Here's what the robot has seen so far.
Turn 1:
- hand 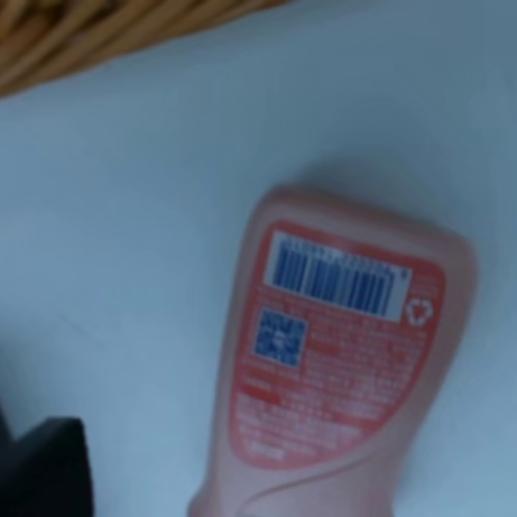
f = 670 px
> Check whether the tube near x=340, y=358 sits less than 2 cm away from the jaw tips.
no
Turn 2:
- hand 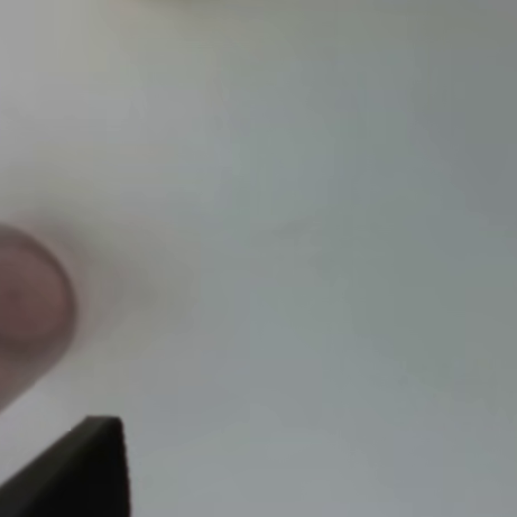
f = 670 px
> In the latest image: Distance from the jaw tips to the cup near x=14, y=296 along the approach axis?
13.9 cm
